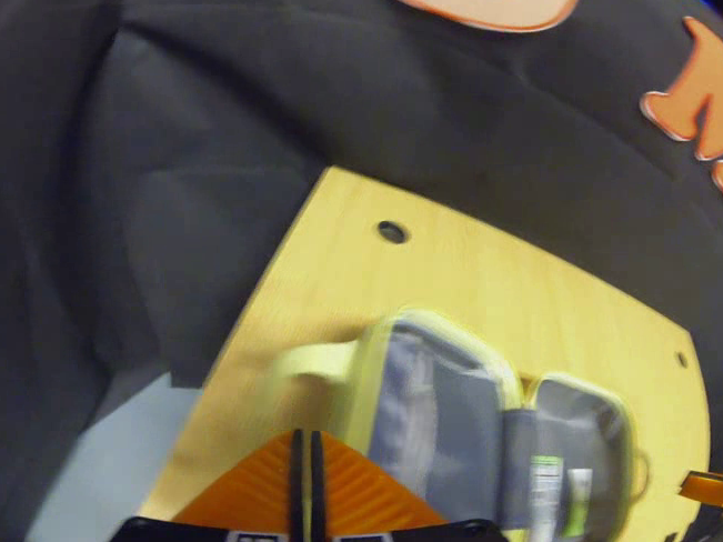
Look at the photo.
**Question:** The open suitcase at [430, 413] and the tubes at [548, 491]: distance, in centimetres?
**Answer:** 24.9 centimetres.

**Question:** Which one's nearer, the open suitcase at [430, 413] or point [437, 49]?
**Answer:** The open suitcase at [430, 413].

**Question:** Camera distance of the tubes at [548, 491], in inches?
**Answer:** 12.4 inches.

